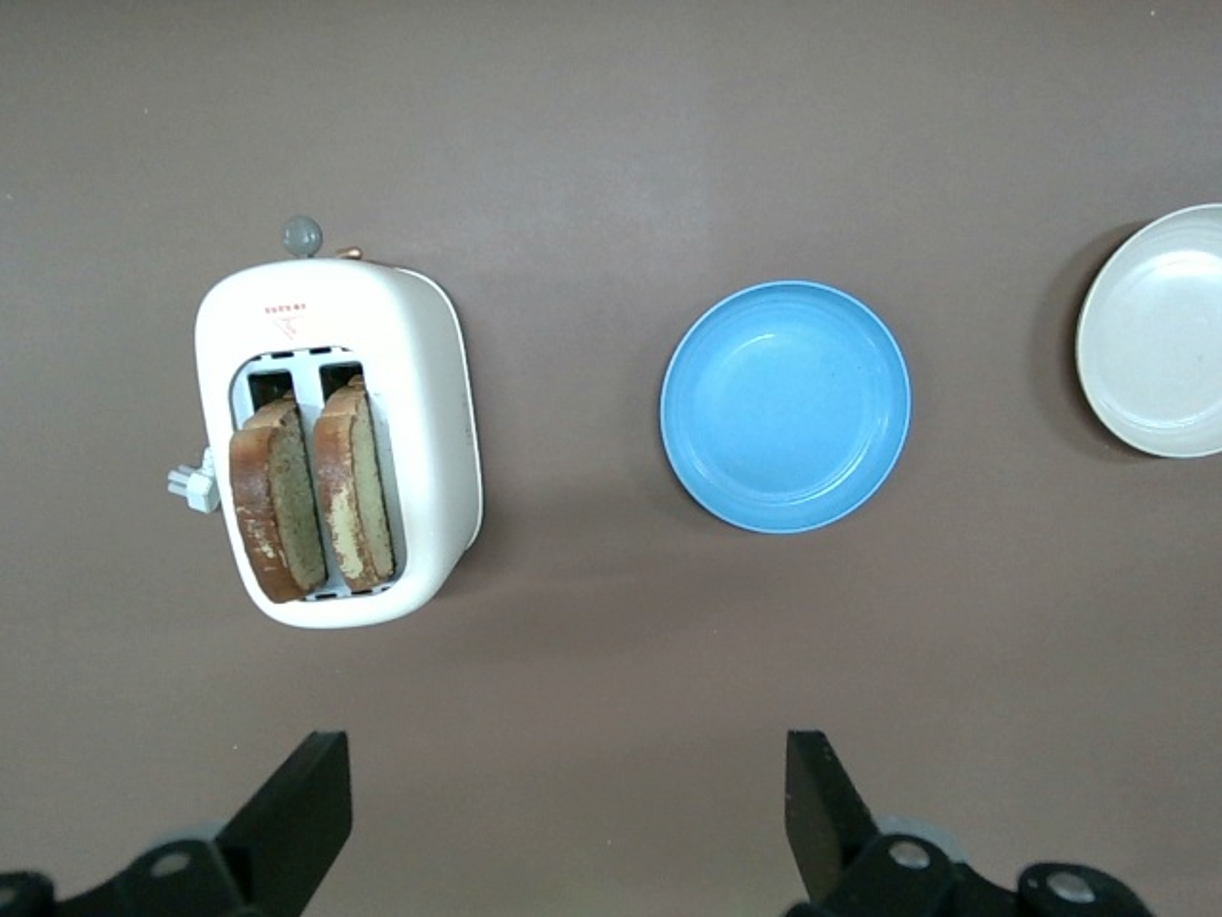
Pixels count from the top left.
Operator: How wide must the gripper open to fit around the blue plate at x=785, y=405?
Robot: ~20.0 cm
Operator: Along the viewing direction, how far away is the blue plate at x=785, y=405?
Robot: ~59.7 cm
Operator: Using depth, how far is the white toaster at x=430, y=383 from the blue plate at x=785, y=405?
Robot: ~28.9 cm
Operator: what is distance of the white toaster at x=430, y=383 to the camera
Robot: ~45.2 cm
